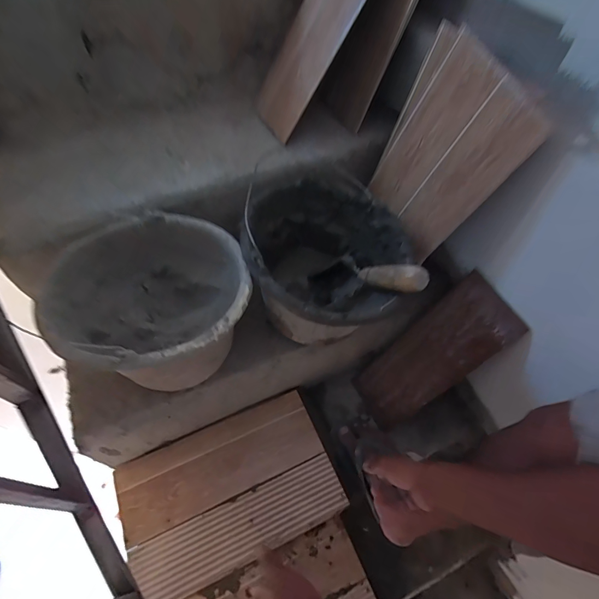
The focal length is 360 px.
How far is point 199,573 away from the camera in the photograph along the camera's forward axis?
0.63m

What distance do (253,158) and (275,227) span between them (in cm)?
12.8

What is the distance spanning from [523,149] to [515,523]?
451mm

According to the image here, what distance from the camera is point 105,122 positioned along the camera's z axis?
0.69 m

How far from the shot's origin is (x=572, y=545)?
36.4 cm

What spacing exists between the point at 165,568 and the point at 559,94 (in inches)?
36.11

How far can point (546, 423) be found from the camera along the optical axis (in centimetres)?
46.3

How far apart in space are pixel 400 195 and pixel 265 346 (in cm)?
37.2

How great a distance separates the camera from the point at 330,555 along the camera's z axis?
0.82 m

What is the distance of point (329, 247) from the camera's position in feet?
2.30

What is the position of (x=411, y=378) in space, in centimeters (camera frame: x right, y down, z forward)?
(23.0, 16.2, 73.8)

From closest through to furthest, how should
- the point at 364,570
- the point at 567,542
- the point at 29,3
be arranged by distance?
the point at 567,542 → the point at 29,3 → the point at 364,570

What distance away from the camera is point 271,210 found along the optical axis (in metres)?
0.65

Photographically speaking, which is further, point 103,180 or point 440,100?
point 103,180

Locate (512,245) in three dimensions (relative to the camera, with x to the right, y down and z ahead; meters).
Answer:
(0.321, -0.081, 0.541)

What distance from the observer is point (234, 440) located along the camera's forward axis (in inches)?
29.24

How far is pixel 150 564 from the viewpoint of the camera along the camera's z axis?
0.62 metres

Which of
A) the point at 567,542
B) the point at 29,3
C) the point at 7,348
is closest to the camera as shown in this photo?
the point at 567,542

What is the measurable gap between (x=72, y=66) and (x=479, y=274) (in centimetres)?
78.4

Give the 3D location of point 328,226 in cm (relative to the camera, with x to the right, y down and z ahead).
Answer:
(5.5, -13.7, 67.4)

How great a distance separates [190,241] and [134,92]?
34.1 cm

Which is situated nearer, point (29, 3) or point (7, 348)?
point (7, 348)

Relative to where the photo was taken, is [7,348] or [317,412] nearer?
[7,348]
